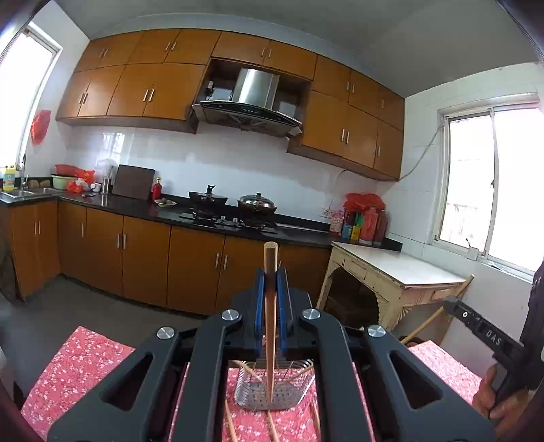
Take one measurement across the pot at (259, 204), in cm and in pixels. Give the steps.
True size ≈ 28.0 cm
Opposite edges: (237, 200), (274, 205)
Apparent size = √((274 − 237)² + (205 − 200)²) = 37 px
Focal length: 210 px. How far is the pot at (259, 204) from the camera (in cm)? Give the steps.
Distance from the camera = focal length × true size ÷ apparent size = 210 × 28.0 ÷ 37 = 158.9 cm
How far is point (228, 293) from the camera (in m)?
1.392
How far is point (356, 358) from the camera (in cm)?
6.2
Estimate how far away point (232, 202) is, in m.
1.834
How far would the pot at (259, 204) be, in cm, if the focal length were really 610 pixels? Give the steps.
Distance from the camera = focal length × true size ÷ apparent size = 610 × 28.0 ÷ 37 = 461.6 cm
